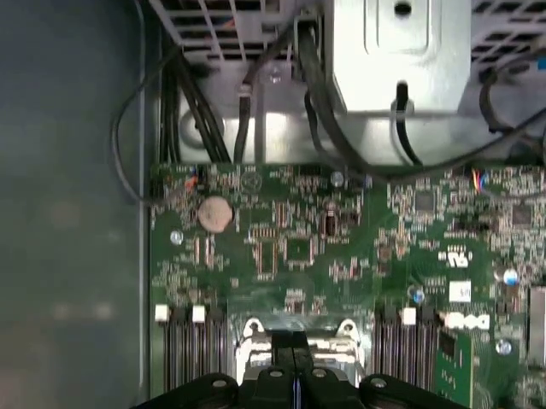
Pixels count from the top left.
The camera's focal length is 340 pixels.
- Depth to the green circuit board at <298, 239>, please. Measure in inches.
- roughly 7.9in
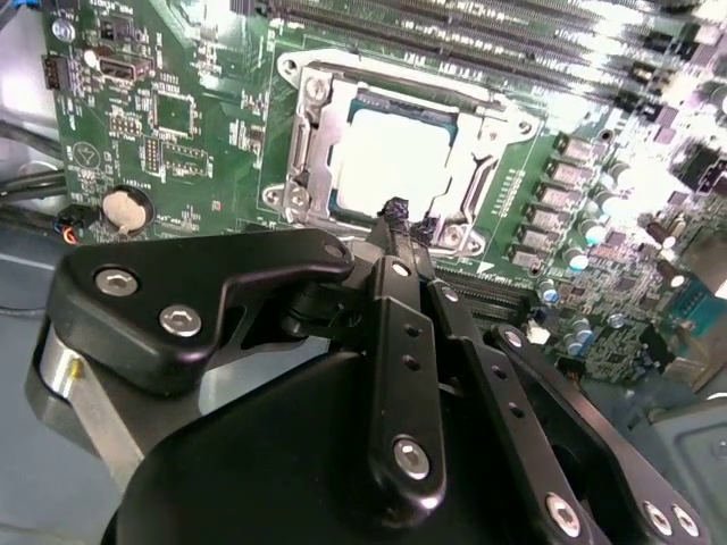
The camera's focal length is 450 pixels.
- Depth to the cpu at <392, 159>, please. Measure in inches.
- roughly 7.1in
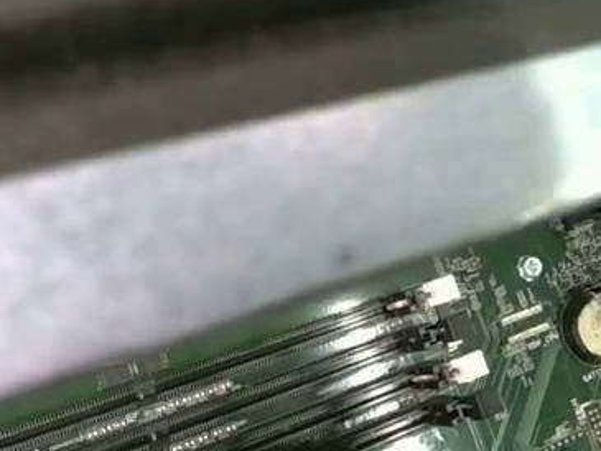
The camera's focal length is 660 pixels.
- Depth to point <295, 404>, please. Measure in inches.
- roughly 6.6in
